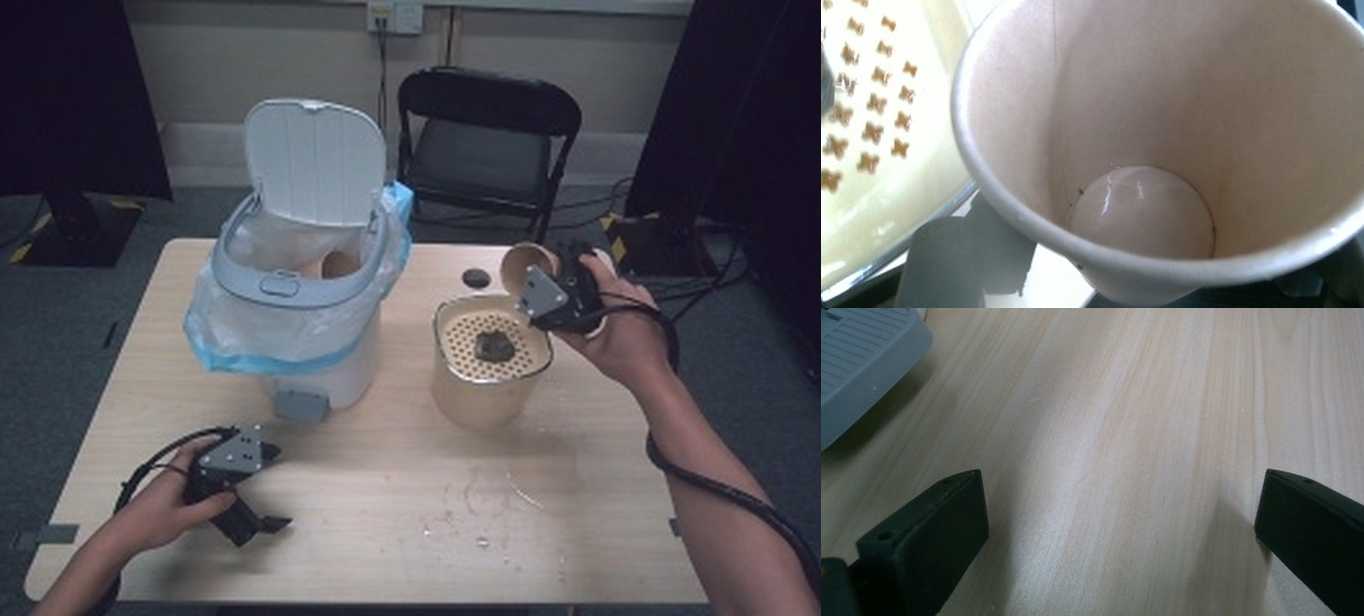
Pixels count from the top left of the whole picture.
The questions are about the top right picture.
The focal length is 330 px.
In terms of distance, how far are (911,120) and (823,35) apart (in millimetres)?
39

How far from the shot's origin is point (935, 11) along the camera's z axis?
139 mm

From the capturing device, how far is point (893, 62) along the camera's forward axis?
0.132m

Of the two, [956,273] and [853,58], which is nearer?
[956,273]

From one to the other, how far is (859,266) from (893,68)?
74mm

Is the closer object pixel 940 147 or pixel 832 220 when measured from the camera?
pixel 832 220

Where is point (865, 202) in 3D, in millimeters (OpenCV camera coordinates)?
(-79, 17, 118)

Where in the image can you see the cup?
[1166, 116]

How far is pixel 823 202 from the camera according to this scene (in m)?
0.109

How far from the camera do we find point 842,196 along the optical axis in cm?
11.4

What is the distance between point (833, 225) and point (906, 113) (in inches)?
1.85

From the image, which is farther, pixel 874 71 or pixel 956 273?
pixel 874 71

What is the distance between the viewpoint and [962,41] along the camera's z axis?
0.467 feet

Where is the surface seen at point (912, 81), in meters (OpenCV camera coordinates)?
(-0.074, -0.030, 0.137)

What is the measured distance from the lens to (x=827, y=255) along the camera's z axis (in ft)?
0.351

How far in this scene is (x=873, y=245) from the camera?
4.41 inches

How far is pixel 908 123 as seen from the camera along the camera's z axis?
13.4cm
